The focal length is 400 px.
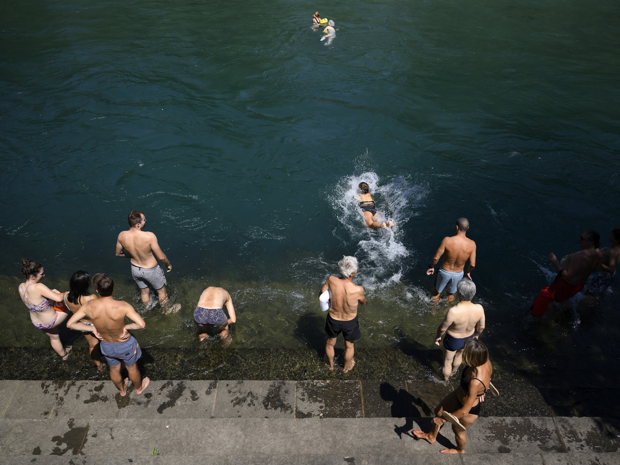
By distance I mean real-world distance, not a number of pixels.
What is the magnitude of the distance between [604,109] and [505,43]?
7.21 meters

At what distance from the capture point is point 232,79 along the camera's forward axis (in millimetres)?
16420

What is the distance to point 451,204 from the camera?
1048 centimetres

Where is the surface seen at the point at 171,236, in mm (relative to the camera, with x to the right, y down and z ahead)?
(-3371, 105, 9638)

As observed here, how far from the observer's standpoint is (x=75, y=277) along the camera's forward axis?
5.16 metres

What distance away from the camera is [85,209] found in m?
10.3

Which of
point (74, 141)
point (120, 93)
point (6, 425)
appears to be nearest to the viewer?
point (6, 425)

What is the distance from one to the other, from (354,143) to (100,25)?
55.2 feet

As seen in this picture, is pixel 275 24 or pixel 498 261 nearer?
pixel 498 261

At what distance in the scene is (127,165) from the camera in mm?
11791

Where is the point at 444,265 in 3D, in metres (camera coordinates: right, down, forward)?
(2.34, 0.57, 6.92)

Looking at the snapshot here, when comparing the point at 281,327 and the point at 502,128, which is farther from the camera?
the point at 502,128

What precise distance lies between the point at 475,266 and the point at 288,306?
434cm

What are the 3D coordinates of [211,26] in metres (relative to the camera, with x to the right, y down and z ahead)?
(-5.30, -11.08, 21.27)

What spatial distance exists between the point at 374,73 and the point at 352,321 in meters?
14.2

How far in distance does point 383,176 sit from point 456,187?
79.1 inches

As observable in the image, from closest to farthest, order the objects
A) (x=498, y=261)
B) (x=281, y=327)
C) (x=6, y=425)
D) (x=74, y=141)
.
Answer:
(x=6, y=425)
(x=281, y=327)
(x=498, y=261)
(x=74, y=141)

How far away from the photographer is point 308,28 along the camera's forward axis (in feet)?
67.8

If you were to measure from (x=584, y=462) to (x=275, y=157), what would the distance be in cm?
1020

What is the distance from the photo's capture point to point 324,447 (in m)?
4.75

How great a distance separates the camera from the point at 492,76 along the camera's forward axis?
16.7 meters

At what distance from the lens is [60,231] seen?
972 centimetres

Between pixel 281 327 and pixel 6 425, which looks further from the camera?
pixel 281 327
